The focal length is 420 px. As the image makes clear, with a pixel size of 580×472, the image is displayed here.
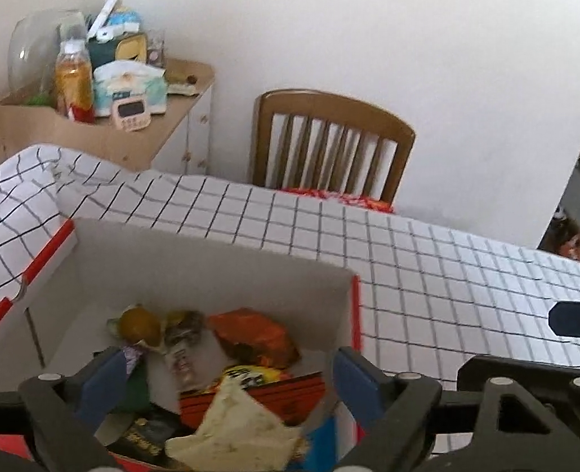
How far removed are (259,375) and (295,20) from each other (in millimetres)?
1044

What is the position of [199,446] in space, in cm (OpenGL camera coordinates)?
(-5.5, -13.6, -24.4)

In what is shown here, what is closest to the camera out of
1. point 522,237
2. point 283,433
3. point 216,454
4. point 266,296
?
point 216,454

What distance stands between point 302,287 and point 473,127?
1.081 m

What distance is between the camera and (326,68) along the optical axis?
1149mm

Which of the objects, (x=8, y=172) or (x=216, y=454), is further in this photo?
(x=8, y=172)

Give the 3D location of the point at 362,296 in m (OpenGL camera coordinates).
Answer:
(0.092, -0.075, -0.518)

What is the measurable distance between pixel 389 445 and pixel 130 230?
1.146ft

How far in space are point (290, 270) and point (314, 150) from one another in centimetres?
93.1

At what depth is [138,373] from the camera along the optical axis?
34.7 centimetres

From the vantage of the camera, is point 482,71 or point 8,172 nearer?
point 8,172

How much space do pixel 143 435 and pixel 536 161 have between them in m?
1.437

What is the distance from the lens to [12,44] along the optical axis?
0.561 metres

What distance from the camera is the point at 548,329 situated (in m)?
0.531

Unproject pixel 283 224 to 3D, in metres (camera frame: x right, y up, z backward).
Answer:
(-0.009, 0.016, -0.616)

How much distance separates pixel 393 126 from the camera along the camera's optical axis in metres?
1.117

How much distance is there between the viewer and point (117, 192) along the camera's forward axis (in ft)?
1.918

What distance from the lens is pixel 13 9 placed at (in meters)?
0.616

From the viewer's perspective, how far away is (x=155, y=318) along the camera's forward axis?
1.275 feet

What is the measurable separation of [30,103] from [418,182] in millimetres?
1126

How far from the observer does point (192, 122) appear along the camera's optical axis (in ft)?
3.239

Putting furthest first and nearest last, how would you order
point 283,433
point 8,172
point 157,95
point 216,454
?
point 157,95 → point 8,172 → point 283,433 → point 216,454

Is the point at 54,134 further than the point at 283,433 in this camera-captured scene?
Yes
